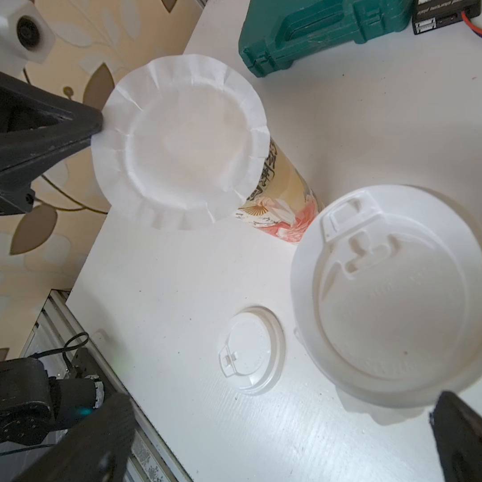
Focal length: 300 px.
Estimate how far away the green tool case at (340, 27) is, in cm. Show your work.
True span ≈ 23.8 cm
Edge pixels: (242, 27), (406, 27)
Span in the image = 406 - 242 = 164 px
Depth = focal length * true span / span in the image = 300 * 23.8 / 164 = 43.5 cm
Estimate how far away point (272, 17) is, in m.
0.432
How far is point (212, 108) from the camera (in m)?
0.220
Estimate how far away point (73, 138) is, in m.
0.210
